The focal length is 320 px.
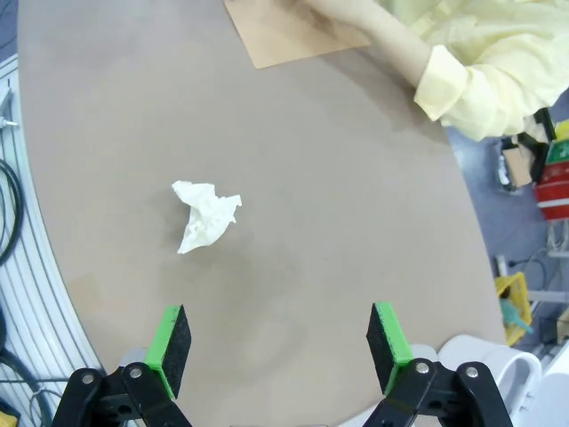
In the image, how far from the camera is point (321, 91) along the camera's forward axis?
16.67 inches

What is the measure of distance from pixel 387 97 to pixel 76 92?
1.463ft

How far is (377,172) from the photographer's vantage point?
43.4 centimetres

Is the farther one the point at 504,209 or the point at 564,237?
the point at 564,237

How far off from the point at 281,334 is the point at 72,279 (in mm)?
273

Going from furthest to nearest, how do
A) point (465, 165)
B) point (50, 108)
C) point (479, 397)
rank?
1. point (465, 165)
2. point (50, 108)
3. point (479, 397)

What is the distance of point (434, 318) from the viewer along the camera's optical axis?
443 mm

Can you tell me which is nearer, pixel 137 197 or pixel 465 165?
pixel 137 197

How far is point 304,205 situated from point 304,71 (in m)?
0.189

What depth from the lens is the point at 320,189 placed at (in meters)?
0.413

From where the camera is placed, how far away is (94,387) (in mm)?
77

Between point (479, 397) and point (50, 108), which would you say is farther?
point (50, 108)

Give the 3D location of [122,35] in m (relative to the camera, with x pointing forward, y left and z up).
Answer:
(0.365, 0.232, 0.265)

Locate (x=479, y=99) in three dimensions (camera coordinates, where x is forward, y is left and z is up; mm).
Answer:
(379, -276, 174)

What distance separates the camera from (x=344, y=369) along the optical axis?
405 mm

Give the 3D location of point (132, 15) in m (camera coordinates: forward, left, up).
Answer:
(0.369, 0.224, 0.302)

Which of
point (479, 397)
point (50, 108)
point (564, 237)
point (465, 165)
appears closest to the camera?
point (479, 397)

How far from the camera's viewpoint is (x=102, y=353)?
336 mm

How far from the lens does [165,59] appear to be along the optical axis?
378mm

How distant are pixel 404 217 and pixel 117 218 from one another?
38.0 centimetres

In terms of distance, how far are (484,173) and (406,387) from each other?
1.906 meters

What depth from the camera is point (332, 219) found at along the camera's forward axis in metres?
0.414

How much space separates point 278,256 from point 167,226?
0.458ft
